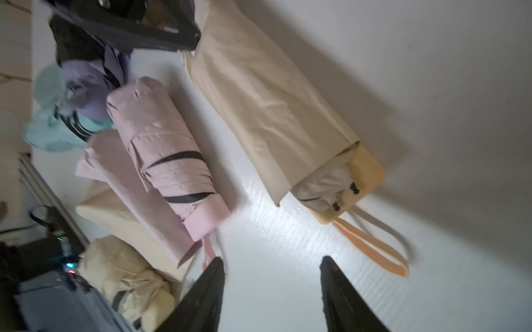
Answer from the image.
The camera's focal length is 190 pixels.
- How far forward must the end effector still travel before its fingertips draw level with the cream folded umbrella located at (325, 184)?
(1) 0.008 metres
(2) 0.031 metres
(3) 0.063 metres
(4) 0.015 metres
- (2) 0.031 metres
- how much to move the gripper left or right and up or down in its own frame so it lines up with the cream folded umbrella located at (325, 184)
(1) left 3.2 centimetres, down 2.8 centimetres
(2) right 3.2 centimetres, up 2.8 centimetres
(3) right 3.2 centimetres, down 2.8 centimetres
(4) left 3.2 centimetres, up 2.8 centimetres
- (2) right 3.2 centimetres, up 2.8 centimetres
